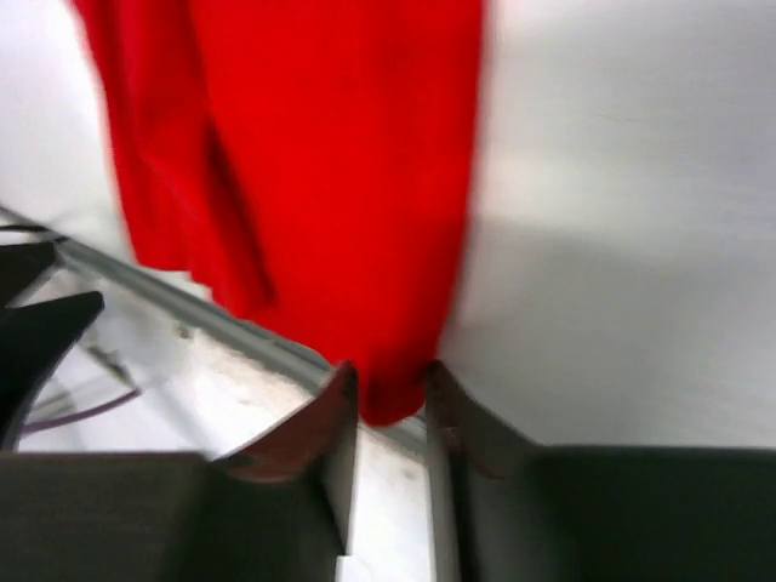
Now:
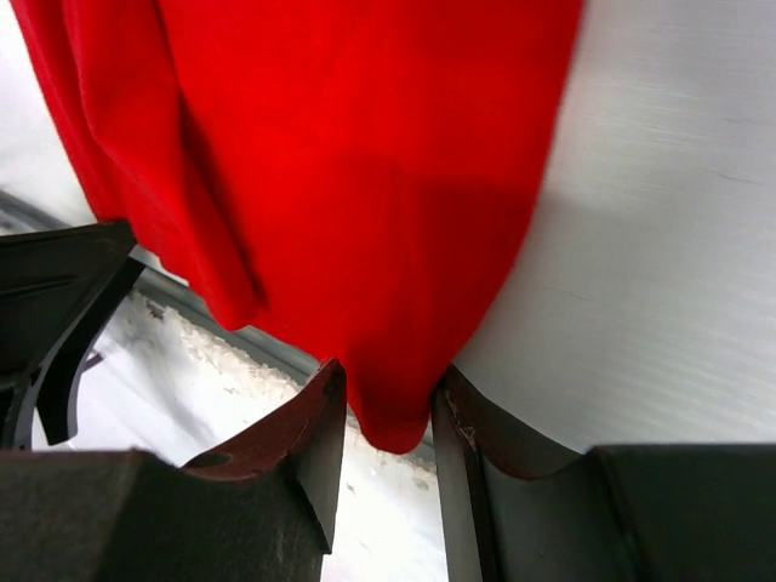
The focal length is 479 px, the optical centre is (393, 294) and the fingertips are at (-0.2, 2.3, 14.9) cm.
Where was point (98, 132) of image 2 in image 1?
[141, 143]
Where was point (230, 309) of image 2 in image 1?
[241, 301]
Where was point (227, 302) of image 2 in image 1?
[238, 294]
